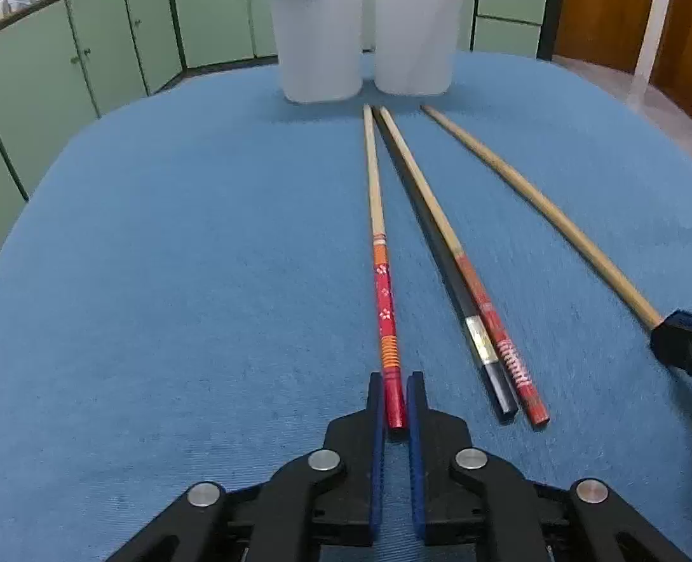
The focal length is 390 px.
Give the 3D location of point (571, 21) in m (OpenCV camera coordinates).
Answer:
(1.428, -1.748, 1.831)

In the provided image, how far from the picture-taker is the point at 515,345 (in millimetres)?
136

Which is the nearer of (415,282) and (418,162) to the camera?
(415,282)

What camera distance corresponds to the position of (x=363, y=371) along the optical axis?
0.135 metres

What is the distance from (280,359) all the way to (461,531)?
92mm

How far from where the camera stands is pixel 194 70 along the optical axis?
1959mm

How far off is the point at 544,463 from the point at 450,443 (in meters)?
0.048

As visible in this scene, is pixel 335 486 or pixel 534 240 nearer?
pixel 335 486

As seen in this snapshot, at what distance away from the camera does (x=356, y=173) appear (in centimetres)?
21.6

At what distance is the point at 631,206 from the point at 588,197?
0.031 m

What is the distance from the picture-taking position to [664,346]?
0.389 feet

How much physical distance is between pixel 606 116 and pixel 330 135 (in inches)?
10.00

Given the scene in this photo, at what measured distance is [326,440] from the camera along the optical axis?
0.094 meters

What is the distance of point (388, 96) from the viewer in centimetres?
28.9

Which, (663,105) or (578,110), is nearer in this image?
(578,110)

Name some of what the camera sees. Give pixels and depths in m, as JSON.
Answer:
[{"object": "blue tablecloth", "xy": [173, 264], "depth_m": 0.178}, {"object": "black chopstick", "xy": [459, 289], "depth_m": 0.151}, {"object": "floral chopstick", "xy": [379, 257], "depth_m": 0.165}]

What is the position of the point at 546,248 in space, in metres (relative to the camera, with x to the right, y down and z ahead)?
(0.095, -0.016, 0.168)

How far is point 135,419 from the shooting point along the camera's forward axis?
0.413ft
